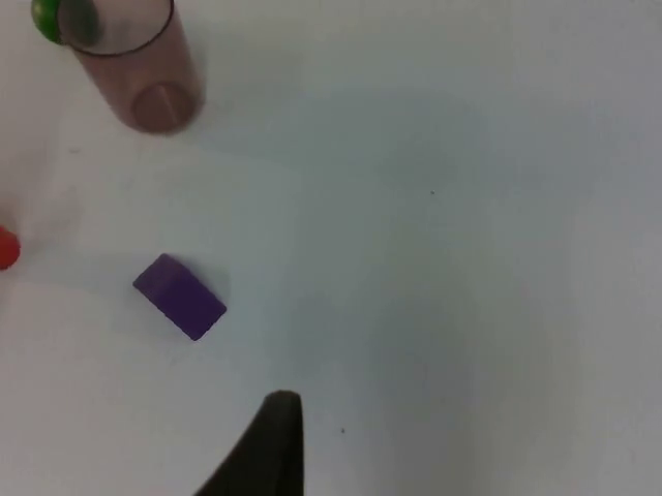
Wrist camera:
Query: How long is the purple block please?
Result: 5.6 cm.
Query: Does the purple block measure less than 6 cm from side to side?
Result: Yes.
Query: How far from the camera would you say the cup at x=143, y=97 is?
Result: 39.6 cm.
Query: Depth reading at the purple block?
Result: 37.4 cm.
